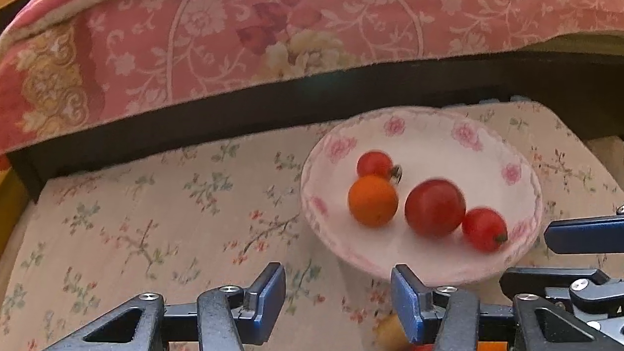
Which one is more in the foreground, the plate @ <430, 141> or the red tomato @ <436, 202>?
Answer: The red tomato
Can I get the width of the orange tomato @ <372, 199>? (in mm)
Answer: 36 millimetres
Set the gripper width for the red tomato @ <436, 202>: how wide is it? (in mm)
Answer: 41 millimetres
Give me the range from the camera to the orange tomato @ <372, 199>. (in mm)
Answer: 254 millimetres
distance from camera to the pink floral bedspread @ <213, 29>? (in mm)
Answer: 298 millimetres
